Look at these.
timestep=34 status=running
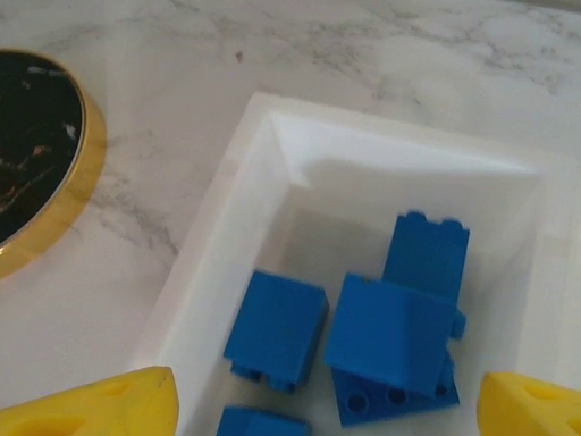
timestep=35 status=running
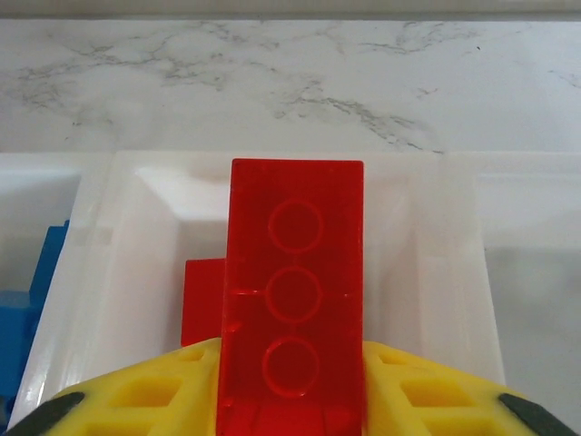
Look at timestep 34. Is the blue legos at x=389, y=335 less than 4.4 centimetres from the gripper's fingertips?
No.
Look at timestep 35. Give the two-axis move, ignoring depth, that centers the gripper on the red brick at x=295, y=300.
0.1 centimetres right and 2.4 centimetres up.
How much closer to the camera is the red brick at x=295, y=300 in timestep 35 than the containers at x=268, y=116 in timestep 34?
9.2 centimetres.
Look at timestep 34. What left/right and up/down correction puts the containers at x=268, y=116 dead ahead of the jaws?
2.3 centimetres left and 3.7 centimetres up.
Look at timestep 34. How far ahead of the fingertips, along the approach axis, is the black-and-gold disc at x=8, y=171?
~15.7 centimetres.
